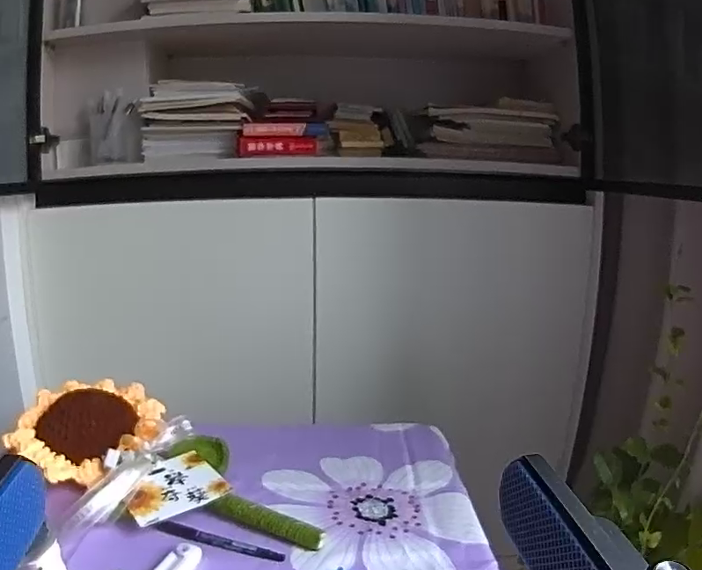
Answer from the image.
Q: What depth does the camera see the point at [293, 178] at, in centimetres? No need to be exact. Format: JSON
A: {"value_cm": 92}
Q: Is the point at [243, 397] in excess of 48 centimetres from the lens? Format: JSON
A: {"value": true}
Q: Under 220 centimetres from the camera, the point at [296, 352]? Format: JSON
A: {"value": true}
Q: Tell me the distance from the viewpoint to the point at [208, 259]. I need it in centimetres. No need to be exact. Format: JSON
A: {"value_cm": 91}
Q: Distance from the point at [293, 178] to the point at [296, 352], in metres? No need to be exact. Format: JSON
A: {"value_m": 0.31}
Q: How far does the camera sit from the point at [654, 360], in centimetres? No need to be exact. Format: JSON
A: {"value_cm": 86}
